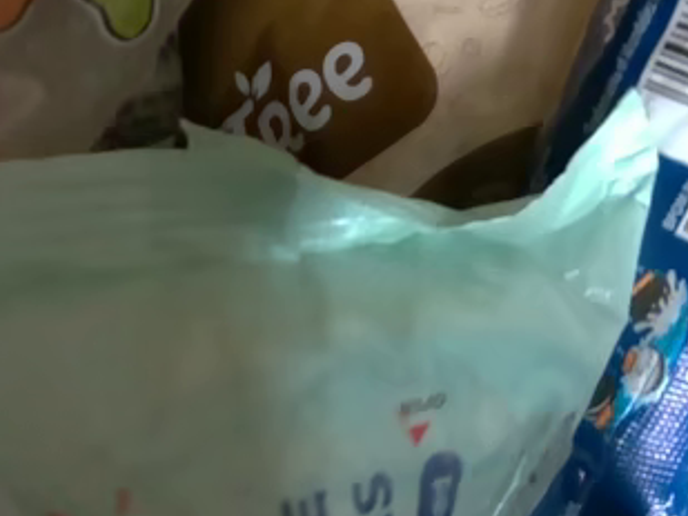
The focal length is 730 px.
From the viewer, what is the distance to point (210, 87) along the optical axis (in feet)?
0.38

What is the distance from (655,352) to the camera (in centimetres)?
8.1

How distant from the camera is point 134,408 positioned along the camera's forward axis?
0.211ft

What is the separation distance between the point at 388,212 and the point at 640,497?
0.05 meters

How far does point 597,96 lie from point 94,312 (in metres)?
0.06

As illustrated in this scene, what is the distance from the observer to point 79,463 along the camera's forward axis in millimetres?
64

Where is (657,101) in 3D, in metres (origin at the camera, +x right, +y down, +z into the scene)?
(0.034, -0.017, 0.078)

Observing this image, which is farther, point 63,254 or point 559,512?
point 559,512

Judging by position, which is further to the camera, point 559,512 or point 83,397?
point 559,512

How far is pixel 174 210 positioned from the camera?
68 mm

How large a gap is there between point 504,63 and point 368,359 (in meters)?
0.08

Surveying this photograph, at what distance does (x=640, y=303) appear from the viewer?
3.18 inches

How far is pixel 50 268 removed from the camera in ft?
0.22

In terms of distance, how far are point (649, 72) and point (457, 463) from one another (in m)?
0.05

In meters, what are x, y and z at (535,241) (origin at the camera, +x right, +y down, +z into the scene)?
(0.020, -0.002, 0.075)

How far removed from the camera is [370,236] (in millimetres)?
72

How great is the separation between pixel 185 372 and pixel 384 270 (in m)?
0.02

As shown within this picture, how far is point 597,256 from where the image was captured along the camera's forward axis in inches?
3.02

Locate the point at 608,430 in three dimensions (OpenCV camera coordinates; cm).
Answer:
(3.2, 2.1, 8.4)

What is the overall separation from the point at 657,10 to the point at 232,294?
54 mm
